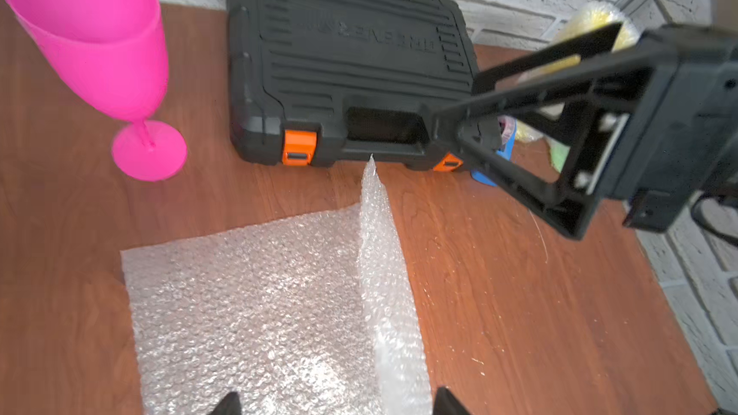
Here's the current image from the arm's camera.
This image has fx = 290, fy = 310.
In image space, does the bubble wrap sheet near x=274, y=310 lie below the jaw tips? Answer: No.
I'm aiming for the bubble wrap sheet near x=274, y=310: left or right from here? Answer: Left, that's it.
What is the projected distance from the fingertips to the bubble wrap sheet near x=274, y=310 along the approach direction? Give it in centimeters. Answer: About 18.3 centimeters along the axis.
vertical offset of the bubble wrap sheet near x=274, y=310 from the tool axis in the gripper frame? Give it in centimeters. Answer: It's 12.6 centimeters down in the gripper's frame.
